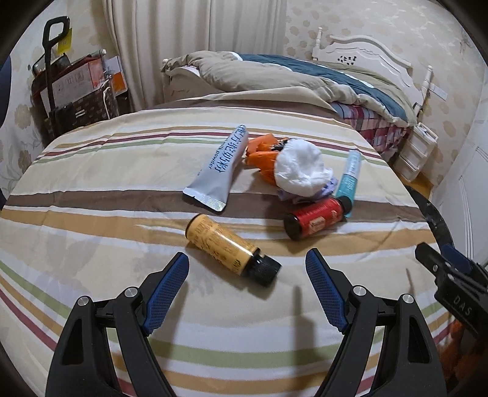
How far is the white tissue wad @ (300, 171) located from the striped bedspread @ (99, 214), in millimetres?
198 millimetres

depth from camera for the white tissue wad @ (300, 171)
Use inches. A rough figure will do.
About 5 inches from the camera.

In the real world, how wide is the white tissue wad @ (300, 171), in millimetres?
About 43 millimetres, judging by the image.

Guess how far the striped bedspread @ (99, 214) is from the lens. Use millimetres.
152 millimetres.

